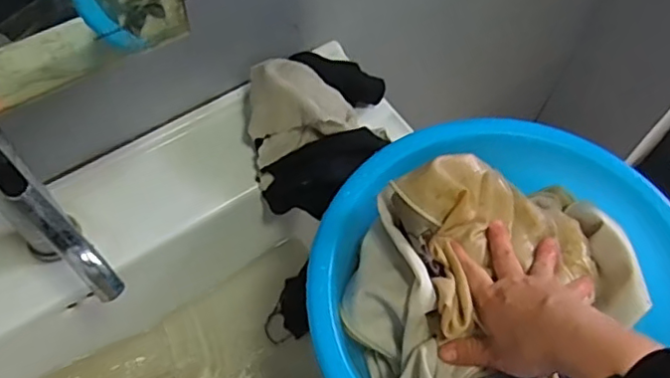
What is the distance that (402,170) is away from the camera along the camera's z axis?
56.9cm

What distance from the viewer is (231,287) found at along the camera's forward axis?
74.2 cm

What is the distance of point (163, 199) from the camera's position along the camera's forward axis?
668mm

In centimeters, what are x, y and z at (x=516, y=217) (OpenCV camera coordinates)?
(17.2, 2.7, 56.8)

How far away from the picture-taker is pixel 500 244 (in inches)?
21.00

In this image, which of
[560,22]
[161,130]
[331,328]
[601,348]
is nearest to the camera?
[601,348]

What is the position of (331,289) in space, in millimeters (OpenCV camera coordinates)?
(-3, 85, 505)

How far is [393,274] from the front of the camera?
0.51 m

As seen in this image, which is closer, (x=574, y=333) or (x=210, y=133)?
(x=574, y=333)

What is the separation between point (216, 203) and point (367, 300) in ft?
0.84

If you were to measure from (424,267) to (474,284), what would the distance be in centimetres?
4.3

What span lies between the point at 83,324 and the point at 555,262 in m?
0.49

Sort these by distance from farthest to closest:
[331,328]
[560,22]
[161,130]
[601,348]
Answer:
[560,22], [161,130], [331,328], [601,348]

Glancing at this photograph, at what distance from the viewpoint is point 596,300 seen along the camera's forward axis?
0.53 m

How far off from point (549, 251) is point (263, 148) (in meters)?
0.31

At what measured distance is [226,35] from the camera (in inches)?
28.27

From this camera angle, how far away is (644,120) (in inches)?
58.14

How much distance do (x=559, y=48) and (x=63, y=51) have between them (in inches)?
50.31

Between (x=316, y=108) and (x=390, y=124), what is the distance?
0.14 meters

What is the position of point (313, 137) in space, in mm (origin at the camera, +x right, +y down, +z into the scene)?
(-24, -57, 661)

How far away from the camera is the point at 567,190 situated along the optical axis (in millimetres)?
590

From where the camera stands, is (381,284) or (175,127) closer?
(381,284)

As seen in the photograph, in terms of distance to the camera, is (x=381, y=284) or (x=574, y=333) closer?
(x=574, y=333)
